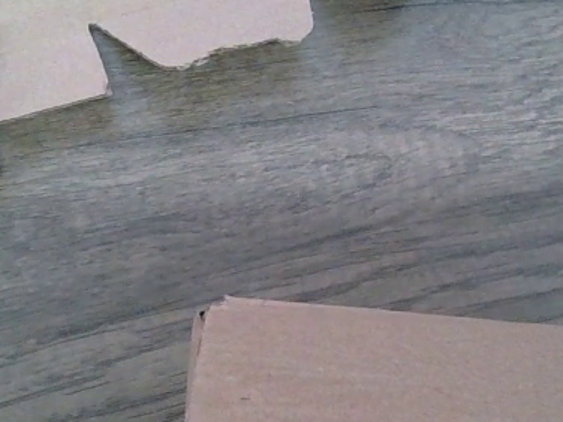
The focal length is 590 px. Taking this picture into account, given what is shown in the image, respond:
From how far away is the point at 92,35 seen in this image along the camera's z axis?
0.228 metres

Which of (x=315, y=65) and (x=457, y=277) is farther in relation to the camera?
(x=315, y=65)

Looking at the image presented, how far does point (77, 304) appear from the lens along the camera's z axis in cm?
18.9

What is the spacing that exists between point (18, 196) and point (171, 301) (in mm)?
67

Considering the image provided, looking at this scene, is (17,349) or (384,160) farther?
(384,160)

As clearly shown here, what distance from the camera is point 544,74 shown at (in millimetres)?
247

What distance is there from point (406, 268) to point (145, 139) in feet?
0.342

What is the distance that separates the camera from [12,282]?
0.189 meters

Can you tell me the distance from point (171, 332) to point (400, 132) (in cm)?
11.4

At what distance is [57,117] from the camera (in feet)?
0.703

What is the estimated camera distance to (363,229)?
0.694 ft

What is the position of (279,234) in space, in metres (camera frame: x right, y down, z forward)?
(-0.001, 0.008, 0.207)

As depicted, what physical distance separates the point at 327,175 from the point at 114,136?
79 mm

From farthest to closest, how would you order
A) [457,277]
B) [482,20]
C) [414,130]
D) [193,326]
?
[482,20] → [414,130] → [457,277] → [193,326]

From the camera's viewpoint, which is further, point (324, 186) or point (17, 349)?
point (324, 186)

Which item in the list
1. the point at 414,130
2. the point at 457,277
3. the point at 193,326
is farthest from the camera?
the point at 414,130

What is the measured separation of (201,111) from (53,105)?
5.3cm

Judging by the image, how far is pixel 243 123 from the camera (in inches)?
8.75

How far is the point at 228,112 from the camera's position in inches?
8.79

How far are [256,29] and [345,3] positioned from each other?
49 millimetres

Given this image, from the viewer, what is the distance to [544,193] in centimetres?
22.6

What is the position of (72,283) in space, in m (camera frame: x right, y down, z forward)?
(-0.070, 0.024, 0.191)

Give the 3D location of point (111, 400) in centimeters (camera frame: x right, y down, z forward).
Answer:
(-5.4, 6.0, 17.9)
